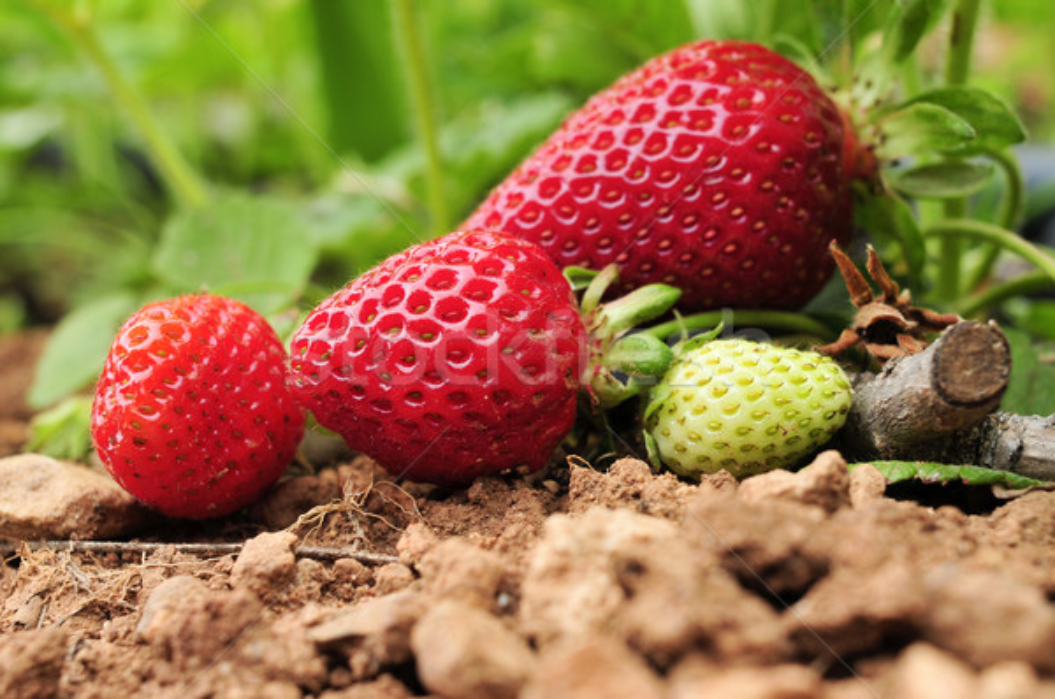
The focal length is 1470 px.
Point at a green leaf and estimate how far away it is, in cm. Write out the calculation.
Location: (952, 475)
Endpoints: (850, 466), (1048, 483)
Size in pixels = √((1048 - 850)² + (483 - 466)²) = 199 px
Physical size ≈ 1.9 cm
Depth = focal length × physical size / size in pixels = 1470 × 1.9 / 199 = 14.0 cm
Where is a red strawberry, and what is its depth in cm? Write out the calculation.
Location: (693, 181)
Endpoints: (465, 223), (851, 174)
Size in pixels = √((851 - 465)² + (223 - 174)²) = 389 px
Physical size ≈ 4.5 cm
Depth = focal length × physical size / size in pixels = 1470 × 4.5 / 389 = 17.0 cm
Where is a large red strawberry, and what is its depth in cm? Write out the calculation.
Location: (458, 357)
Endpoints: (292, 385), (676, 297)
Size in pixels = √((676 - 292)² + (385 - 297)²) = 394 px
Physical size ≈ 4.0 cm
Depth = focal length × physical size / size in pixels = 1470 × 4.0 / 394 = 14.9 cm
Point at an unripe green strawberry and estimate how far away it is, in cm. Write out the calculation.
Location: (744, 408)
Endpoints: (646, 420), (850, 392)
Size in pixels = √((850 - 646)² + (420 - 392)²) = 206 px
Physical size ≈ 2.1 cm
Depth = focal length × physical size / size in pixels = 1470 × 2.1 / 206 = 15.0 cm
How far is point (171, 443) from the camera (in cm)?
15.1
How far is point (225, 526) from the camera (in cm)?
16.2
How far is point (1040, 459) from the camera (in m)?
0.142
